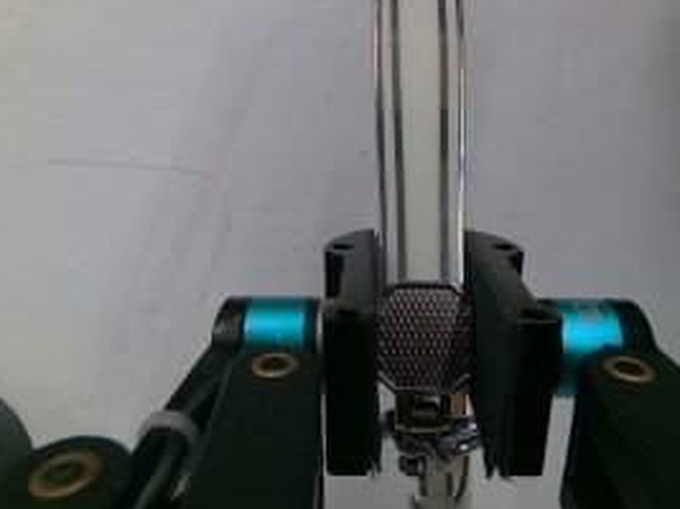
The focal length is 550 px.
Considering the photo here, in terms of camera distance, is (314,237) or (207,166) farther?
(207,166)

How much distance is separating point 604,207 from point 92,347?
0.824 feet

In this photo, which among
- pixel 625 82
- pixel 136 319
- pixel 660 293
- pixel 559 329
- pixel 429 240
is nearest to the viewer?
pixel 559 329

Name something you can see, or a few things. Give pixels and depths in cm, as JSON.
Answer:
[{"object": "handle", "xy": [416, 100], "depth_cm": 9.6}]

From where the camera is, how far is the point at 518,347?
0.076 m

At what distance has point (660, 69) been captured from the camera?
292 mm

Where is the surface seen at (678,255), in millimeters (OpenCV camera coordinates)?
(154, 1, 244)

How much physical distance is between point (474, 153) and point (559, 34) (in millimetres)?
100

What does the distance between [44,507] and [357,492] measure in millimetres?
184

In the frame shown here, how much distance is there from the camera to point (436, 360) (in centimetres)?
9.6

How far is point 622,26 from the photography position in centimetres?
31.0

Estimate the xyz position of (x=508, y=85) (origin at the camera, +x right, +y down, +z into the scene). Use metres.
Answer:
(0.093, -0.094, 0.301)

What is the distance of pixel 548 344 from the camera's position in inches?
2.98

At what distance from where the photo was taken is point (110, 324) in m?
0.267

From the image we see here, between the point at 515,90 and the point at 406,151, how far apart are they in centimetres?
23.0

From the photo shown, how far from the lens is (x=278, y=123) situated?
12.20 inches

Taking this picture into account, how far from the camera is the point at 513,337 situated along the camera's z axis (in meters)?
0.077

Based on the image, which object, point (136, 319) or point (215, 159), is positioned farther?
point (215, 159)
